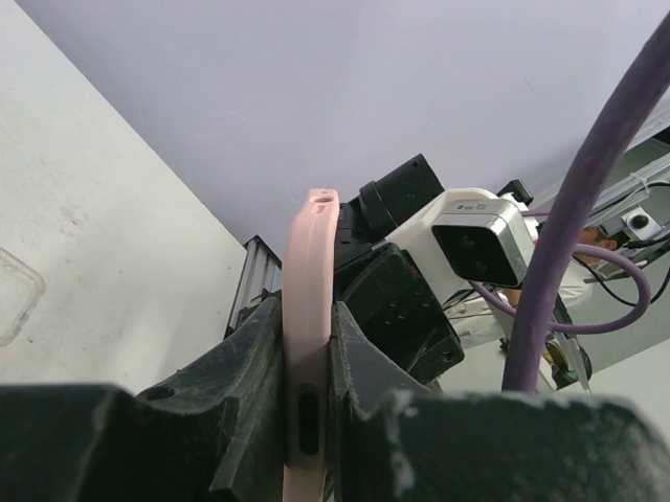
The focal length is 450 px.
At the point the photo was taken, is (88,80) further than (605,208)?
No

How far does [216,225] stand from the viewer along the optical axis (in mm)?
725

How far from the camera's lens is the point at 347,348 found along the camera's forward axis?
9.8cm

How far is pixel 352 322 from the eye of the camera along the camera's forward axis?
0.120 meters

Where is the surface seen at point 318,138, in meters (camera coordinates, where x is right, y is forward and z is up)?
(-0.028, 0.749, 0.185)

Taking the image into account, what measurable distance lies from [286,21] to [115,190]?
350mm

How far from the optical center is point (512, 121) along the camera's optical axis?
0.778 meters

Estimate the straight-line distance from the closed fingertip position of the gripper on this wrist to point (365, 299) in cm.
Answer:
8.3

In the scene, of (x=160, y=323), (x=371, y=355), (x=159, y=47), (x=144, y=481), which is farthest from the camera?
(x=159, y=47)

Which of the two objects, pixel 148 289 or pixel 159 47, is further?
pixel 159 47

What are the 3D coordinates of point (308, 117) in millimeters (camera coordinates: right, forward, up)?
(-44, 732, 215)

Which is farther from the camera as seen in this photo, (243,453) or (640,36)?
(640,36)

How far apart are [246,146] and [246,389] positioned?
0.707 meters

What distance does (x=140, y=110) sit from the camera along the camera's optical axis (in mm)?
700

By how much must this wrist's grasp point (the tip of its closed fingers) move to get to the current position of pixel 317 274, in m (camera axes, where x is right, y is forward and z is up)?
(0.005, -0.045, 0.013)

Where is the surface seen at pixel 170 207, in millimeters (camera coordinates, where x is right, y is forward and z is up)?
(-232, 630, 61)

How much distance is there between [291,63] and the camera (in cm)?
69.1

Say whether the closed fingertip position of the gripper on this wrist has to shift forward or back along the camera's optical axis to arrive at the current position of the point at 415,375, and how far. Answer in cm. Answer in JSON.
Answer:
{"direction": "forward", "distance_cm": 10.2}

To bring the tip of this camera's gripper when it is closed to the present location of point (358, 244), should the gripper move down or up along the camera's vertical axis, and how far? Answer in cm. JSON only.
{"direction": "up", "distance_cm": 2.3}

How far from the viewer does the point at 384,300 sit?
23.2 cm

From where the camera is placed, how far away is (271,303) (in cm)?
13.4

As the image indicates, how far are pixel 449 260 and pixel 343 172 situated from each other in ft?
1.769

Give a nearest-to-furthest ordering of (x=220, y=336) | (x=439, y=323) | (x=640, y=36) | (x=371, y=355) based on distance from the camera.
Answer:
(x=371, y=355) → (x=439, y=323) → (x=220, y=336) → (x=640, y=36)

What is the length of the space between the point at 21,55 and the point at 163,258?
29.4 cm

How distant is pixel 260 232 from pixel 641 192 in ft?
2.136

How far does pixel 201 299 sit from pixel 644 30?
0.799 m

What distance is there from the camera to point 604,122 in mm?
91
